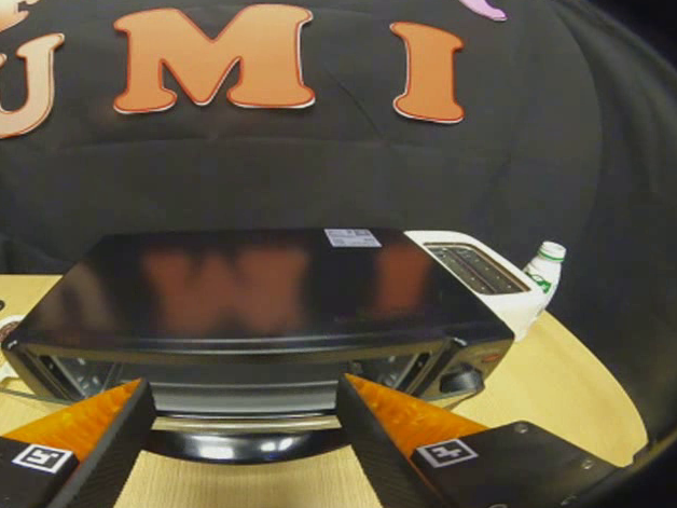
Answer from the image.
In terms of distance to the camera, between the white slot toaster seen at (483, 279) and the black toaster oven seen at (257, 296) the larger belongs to the white slot toaster.
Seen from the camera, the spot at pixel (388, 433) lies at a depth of 4.1 in.
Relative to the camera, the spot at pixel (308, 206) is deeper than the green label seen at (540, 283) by 10.6 in.
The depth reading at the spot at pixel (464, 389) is 9.3 in.
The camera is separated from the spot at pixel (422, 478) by 2.9 in.
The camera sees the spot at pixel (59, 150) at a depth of 20.8 in.
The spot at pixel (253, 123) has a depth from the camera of 24.0 in.
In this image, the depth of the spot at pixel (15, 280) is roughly 19.6 in.
